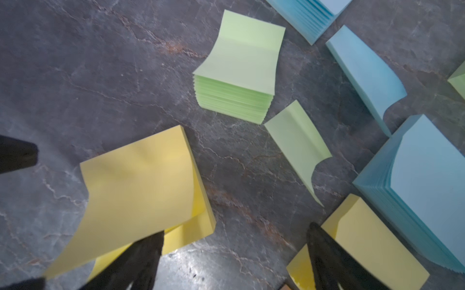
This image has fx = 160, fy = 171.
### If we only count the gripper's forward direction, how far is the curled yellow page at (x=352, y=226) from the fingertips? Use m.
Looking down the gripper's axis, the fingertips are behind the curled yellow page at (x=352, y=226) by 0.019 metres.

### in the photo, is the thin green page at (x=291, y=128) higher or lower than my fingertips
The thin green page at (x=291, y=128) is higher in the photo.

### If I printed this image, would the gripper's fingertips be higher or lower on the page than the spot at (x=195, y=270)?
In the image, the gripper's fingertips appear higher than the spot at (x=195, y=270).

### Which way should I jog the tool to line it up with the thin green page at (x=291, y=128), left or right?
Relative to my fingers, the thin green page at (x=291, y=128) is on my right.

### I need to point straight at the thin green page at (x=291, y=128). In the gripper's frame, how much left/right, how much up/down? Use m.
To line the gripper up with the thin green page at (x=291, y=128) in its own frame, it should move 0.047 metres right and 0.036 metres up.

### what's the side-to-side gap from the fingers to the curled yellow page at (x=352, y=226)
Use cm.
I need to move sideways to line up with the curled yellow page at (x=352, y=226), and the move is 8.7 centimetres right.

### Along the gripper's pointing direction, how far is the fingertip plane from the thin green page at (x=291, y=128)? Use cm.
The forward distance from the fingertips along the approach axis to the thin green page at (x=291, y=128) is 6.3 centimetres.

